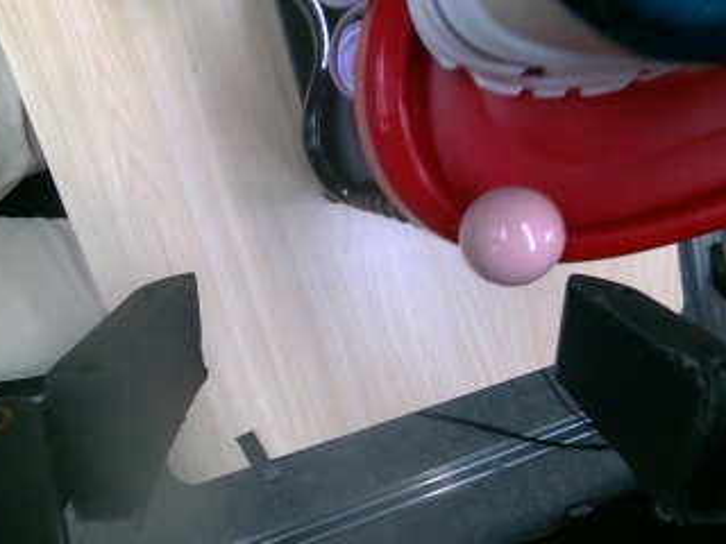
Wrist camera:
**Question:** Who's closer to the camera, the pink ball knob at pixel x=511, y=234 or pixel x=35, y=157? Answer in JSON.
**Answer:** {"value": "pink ball knob at pixel x=511, y=234"}

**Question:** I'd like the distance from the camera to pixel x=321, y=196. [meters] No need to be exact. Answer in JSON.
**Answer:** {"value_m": 0.48}

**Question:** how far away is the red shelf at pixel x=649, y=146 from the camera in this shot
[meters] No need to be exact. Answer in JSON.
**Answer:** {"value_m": 0.17}

